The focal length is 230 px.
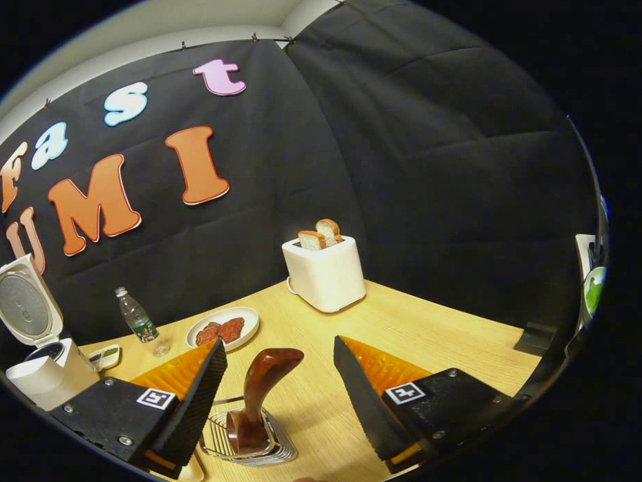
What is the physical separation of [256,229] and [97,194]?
0.572m

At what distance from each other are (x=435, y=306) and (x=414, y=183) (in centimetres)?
43.7

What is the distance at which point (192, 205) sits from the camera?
0.585 metres

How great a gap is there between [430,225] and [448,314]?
0.386 metres

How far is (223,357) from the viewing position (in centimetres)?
12.2

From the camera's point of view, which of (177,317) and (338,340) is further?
(177,317)

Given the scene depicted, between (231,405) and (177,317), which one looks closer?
(231,405)

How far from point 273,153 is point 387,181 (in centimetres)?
40.3

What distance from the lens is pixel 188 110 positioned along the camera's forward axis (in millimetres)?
523

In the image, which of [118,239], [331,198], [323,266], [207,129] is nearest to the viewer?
[323,266]

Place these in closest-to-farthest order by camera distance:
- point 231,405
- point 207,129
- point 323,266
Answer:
point 231,405
point 323,266
point 207,129

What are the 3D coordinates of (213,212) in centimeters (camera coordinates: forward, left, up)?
(62.2, 33.2, 10.3)

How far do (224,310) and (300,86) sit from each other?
3.229 feet

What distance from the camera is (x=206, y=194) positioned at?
1.984 ft

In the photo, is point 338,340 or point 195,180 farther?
point 195,180

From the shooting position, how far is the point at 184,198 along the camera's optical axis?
0.571 meters

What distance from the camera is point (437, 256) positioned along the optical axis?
666 millimetres

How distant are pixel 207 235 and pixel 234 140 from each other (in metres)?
0.375

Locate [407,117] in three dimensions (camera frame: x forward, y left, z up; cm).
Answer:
(56.9, -30.2, 43.7)

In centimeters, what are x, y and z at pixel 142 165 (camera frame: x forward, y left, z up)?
(48.0, 54.0, 27.8)

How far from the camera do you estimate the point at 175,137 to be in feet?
1.713

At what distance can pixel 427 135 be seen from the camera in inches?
21.75

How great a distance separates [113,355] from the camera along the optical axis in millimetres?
335
